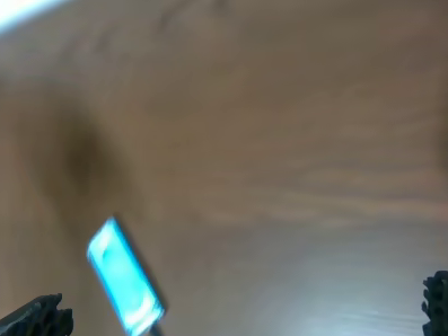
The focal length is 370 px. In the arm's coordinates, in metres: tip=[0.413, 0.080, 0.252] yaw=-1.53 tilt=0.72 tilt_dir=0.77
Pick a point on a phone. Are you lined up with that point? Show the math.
Phone: pixel (134, 299)
Spot straight below the gripper: (383, 244)
Gap right in the picture ≈ -0.293 m
Gap up in the picture ≈ -0.082 m
Picture right, in the arm's axes = (cos(yaw), sin(yaw)) = (cos(-1.53), sin(-1.53)) = (0.041, -0.999)
Picture up, in the arm's axes = (-sin(yaw), cos(yaw)) = (0.999, 0.041)
Move = gap right * picture right + gap up * picture up = -0.293 * (0.041, -0.999) + (-0.082) * (0.999, 0.041) = (-0.094, 0.289) m
Target = tip + move = (0.413, 0.080) + (-0.094, 0.289) = (0.319, 0.369) m
Length of the move = sqrt((-0.094)^2 + 0.289^2) = 0.304 m
Lined up (within 0.02 m)? 0.304 >= 0.02, so no
